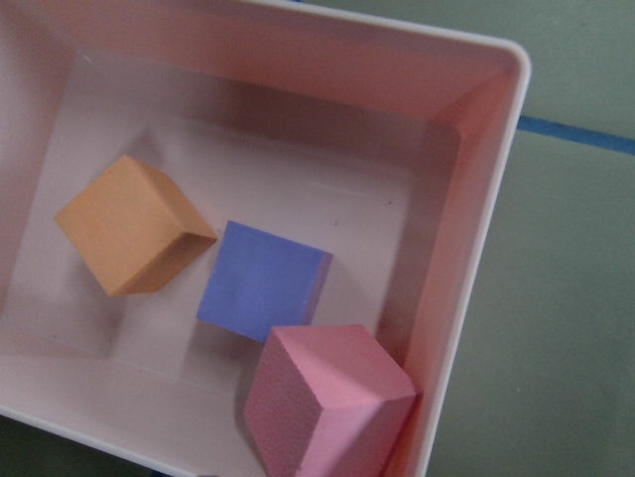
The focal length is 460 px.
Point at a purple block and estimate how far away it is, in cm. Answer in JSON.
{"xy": [268, 277], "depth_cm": 26.5}
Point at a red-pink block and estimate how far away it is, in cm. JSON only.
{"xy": [329, 401], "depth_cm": 20.6}
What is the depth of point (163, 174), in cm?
32.5
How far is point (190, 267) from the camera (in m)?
0.34
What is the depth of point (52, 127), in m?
0.35
